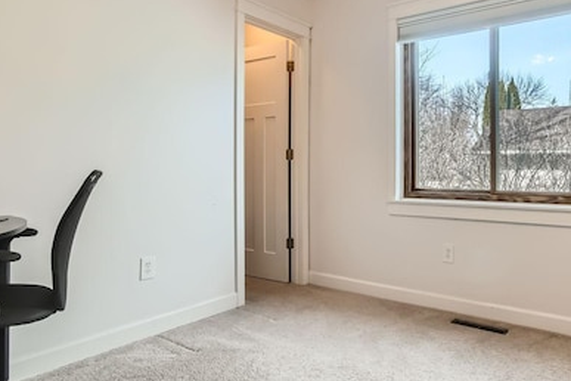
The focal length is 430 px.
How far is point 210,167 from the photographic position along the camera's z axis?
291cm

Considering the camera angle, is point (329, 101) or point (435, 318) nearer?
point (435, 318)

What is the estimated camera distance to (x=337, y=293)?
3.30 meters

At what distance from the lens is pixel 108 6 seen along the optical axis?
2.39 m

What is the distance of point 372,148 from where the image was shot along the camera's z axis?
313cm

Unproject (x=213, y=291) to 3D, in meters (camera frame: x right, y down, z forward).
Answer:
(-0.44, 0.64, 2.97)

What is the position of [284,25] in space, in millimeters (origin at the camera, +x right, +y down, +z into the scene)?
(2, -1246, 3264)

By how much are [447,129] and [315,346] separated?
1671 mm

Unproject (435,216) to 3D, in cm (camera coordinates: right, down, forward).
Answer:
(102, 18, 281)

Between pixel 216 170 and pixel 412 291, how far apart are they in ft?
5.13

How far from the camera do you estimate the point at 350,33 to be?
323cm

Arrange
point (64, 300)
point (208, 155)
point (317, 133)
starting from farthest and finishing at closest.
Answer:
point (317, 133) > point (208, 155) > point (64, 300)

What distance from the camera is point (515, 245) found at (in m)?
2.45

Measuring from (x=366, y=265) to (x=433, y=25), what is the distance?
1775 mm

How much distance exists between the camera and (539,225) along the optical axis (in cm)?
234

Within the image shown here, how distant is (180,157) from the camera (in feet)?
9.04

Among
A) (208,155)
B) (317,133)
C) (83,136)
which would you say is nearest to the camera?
(83,136)

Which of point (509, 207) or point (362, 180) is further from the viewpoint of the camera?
point (362, 180)

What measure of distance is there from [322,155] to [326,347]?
1.60m

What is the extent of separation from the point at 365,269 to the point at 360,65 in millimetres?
1533

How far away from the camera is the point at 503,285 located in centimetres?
251

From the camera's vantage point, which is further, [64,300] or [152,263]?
[152,263]

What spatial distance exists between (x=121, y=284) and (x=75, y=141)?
0.78 metres
